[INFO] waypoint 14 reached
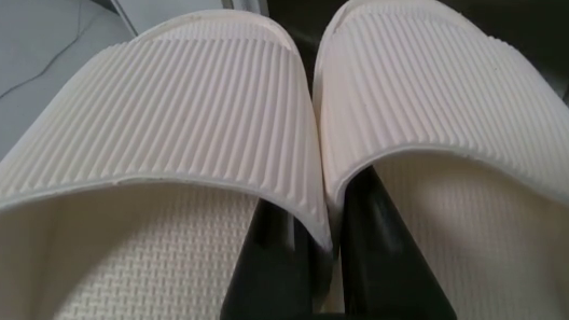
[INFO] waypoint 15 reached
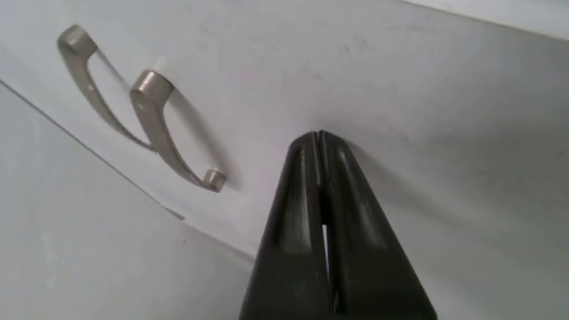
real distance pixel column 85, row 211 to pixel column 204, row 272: 0.38 m.
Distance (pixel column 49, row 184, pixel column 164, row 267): 0.44 m.
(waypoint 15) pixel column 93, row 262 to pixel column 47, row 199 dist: 0.24 m.
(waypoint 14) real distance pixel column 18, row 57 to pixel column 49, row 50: 0.12 m.
